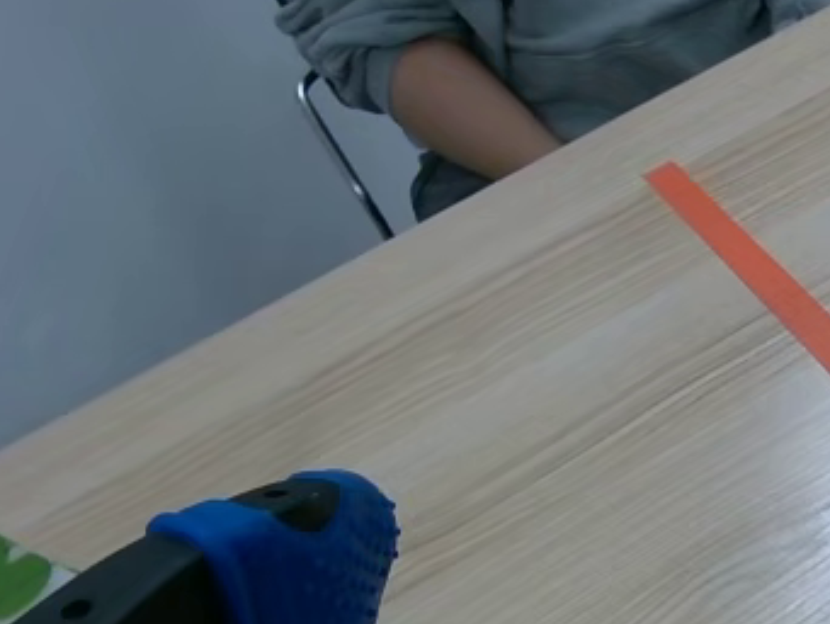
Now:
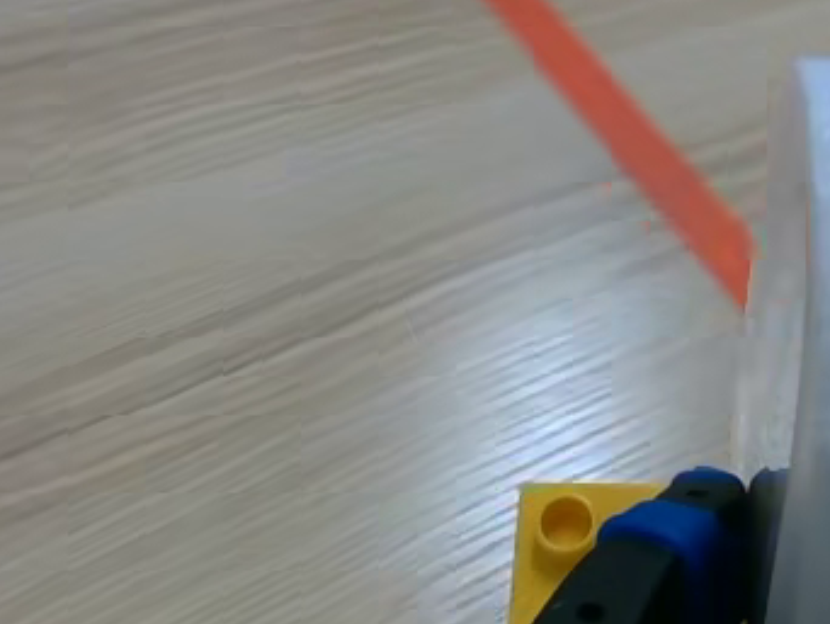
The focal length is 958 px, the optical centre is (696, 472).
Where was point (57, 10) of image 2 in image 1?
[454, 288]
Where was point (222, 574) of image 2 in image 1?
[551, 581]
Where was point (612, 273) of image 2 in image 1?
[762, 377]
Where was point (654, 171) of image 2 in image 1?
[790, 305]
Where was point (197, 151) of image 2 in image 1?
[527, 352]
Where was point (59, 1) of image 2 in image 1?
[455, 282]
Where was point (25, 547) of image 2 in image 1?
[460, 576]
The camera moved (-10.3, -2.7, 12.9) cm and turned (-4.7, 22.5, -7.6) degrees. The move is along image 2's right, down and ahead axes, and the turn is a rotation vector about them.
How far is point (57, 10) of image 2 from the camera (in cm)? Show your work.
In image 1: (454, 288)
Lens distortion: too large to triangulate
Depth ≈ 28.3 cm
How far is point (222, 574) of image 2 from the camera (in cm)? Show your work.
In image 1: (551, 581)
Lens distortion: small
Without the rotation = (551, 581) rotated by (4.7, -22.5, 7.6) degrees = (110, 461)
Parallax in y = 461 − 574 = -113 px
Pixels from centre = 461 − 472 = -11 px
Depth = (focal length × move down − pixels from centre × move ahead) ÷ parallax = (958 × (-2.7) − (-11) × 12.9) ÷ (-113) = (-2586.6 − (-141.9)) ÷ (-113) = -2444.7 ÷ (-113) = 21.6 cm
